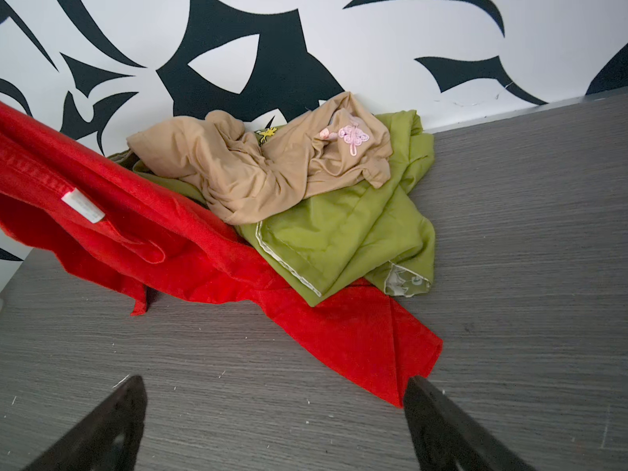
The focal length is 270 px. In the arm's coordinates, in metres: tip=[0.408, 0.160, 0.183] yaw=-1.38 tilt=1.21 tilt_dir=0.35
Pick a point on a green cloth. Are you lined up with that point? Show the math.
Green cloth: pixel (353, 233)
Going straight down, the gripper lands at: (355, 439)
Error right in the image ≈ 0.036 m
Error up in the image ≈ 0.149 m
Image right, in the arm's axes = (cos(yaw), sin(yaw)) = (cos(-1.38), sin(-1.38)) = (0.190, -0.982)
Image up, in the arm's axes = (-sin(yaw), cos(yaw)) = (0.982, 0.190)
Move = error right · image right + error up · image up = 0.036 · (0.190, -0.982) + 0.149 · (0.982, 0.190) = (0.153, -0.007) m
Goal = tip + move = (0.408, 0.160) + (0.153, -0.007) = (0.561, 0.153) m
Length of the move = √(0.153² + (-0.007)²) = 0.153 m
Lined up (within 0.02 m)? 0.153 ≥ 0.02, so no
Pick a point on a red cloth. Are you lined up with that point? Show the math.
Red cloth: pixel (8, 164)
Going straight down, the gripper lands at: (355, 439)
Error right in the image ≈ -0.142 m
Error up in the image ≈ 0.110 m
Image right, in the arm's axes = (cos(yaw), sin(yaw)) = (cos(-1.38), sin(-1.38)) = (0.190, -0.982)
Image up, in the arm's axes = (-sin(yaw), cos(yaw)) = (0.982, 0.190)
Move = error right · image right + error up · image up = -0.142 · (0.190, -0.982) + 0.110 · (0.982, 0.190) = (0.081, 0.160) m
Goal = tip + move = (0.408, 0.160) + (0.081, 0.160) = (0.489, 0.320) m
Length of the move = √(0.081² + 0.160²) = 0.179 m
Lined up (within 0.02 m)? 0.179 ≥ 0.02, so no
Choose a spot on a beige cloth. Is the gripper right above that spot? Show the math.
Beige cloth: pixel (253, 180)
Going straight down, the gripper lands at: (355, 439)
Error right in the image ≈ -0.055 m
Error up in the image ≈ 0.212 m
Image right, in the arm's axes = (cos(yaw), sin(yaw)) = (cos(-1.38), sin(-1.38)) = (0.190, -0.982)
Image up, in the arm's axes = (-sin(yaw), cos(yaw)) = (0.982, 0.190)
Move = error right · image right + error up · image up = -0.055 · (0.190, -0.982) + 0.212 · (0.982, 0.190) = (0.198, 0.094) m
Goal = tip + move = (0.408, 0.160) + (0.198, 0.094) = (0.606, 0.254) m
Length of the move = √(0.198² + 0.094²) = 0.219 m
Lined up (within 0.02 m)? 0.219 ≥ 0.02, so no
